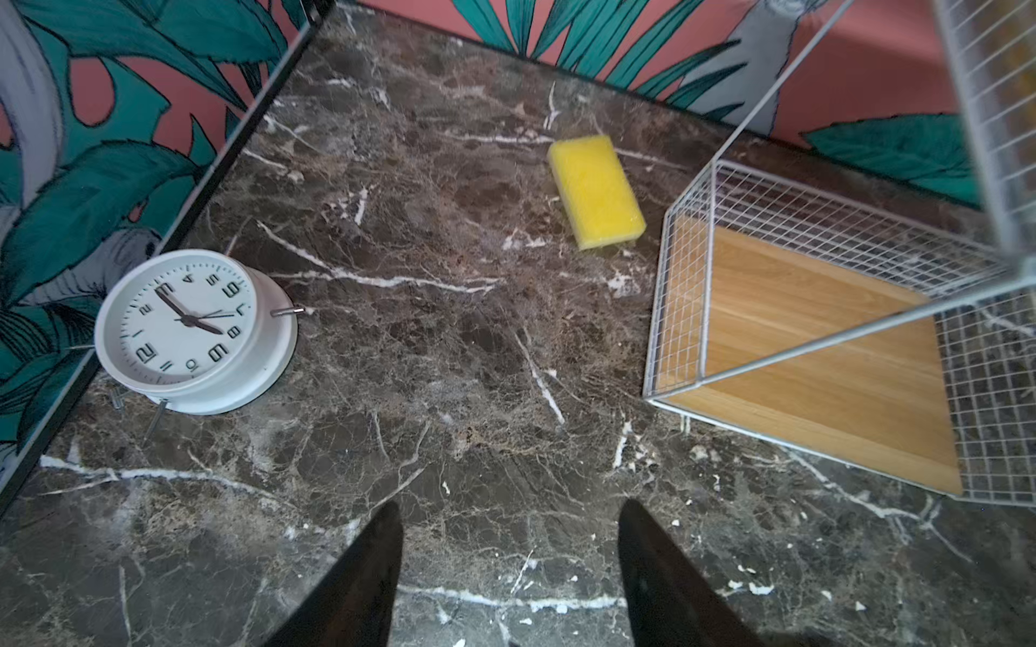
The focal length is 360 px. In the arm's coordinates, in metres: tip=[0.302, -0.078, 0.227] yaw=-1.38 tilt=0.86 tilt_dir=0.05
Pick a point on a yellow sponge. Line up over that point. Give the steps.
Yellow sponge: pixel (597, 194)
Where the gripper would land: (466, 486)
Gap right in the picture: about 0.121 m
Gap up in the picture: about 0.255 m
Picture right, in the arm's axes = (cos(yaw), sin(yaw)) = (cos(-1.38), sin(-1.38)) = (0.190, -0.982)
Picture up, in the arm's axes = (-sin(yaw), cos(yaw)) = (0.982, 0.190)
Move = gap right * picture right + gap up * picture up = 0.121 * (0.190, -0.982) + 0.255 * (0.982, 0.190) = (0.273, -0.070) m
Target = tip + move = (0.302, -0.078) + (0.273, -0.070) = (0.575, -0.148) m
Distance to move = sqrt(0.273^2 + (-0.070)^2) = 0.282 m
Lined up before moving (within 0.02 m)? 0.282 >= 0.02, so no
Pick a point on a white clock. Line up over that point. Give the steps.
White clock: pixel (189, 330)
Where the gripper would land: (466, 486)
Gap right in the picture: about -0.204 m
Gap up in the picture: about 0.099 m
Picture right, in the arm's axes = (cos(yaw), sin(yaw)) = (cos(-1.38), sin(-1.38)) = (0.190, -0.982)
Picture up, in the arm's axes = (-sin(yaw), cos(yaw)) = (0.982, 0.190)
Move = gap right * picture right + gap up * picture up = -0.204 * (0.190, -0.982) + 0.099 * (0.982, 0.190) = (0.058, 0.219) m
Target = tip + move = (0.302, -0.078) + (0.058, 0.219) = (0.360, 0.141) m
Distance to move = sqrt(0.058^2 + 0.219^2) = 0.227 m
Lined up before moving (within 0.02 m)? 0.227 >= 0.02, so no
